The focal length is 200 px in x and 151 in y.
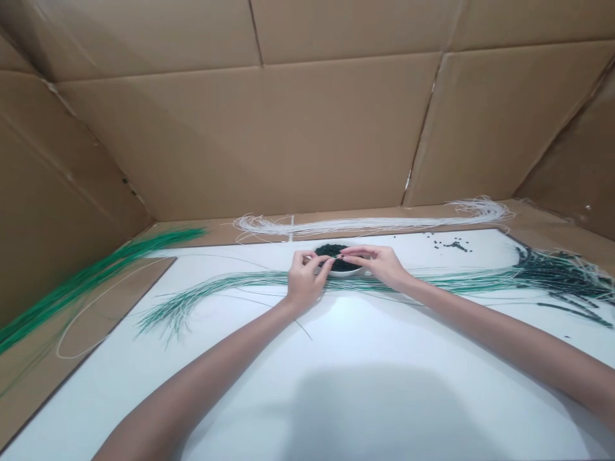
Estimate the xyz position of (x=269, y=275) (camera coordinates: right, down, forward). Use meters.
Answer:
(-0.077, 0.120, 0.414)

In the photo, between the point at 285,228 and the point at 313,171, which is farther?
the point at 313,171

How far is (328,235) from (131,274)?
1.476ft

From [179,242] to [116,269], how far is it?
0.459ft

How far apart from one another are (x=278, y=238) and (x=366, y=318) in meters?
0.31

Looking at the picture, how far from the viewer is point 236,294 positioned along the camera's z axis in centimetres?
37.0

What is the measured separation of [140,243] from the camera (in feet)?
1.78

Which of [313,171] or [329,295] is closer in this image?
[329,295]

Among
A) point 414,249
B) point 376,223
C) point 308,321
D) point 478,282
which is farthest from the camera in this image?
point 376,223

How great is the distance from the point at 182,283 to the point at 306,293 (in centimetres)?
26.8

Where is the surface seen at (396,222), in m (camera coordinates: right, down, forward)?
(0.239, -0.027, 0.539)

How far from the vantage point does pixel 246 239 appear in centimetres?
53.0

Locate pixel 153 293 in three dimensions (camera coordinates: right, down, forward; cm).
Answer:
(-29.0, 15.9, 39.1)

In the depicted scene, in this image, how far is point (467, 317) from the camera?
0.25 meters

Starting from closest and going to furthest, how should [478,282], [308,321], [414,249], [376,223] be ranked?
[308,321] < [478,282] < [414,249] < [376,223]

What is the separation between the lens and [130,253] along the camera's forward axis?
50.4 cm

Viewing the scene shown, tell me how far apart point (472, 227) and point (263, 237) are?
0.53 m

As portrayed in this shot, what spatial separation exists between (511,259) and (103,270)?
849 millimetres

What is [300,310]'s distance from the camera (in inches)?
12.30

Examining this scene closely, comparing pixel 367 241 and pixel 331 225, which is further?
pixel 331 225

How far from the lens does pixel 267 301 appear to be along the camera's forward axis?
0.36 m

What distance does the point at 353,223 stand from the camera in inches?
21.75

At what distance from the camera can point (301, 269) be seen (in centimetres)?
31.1
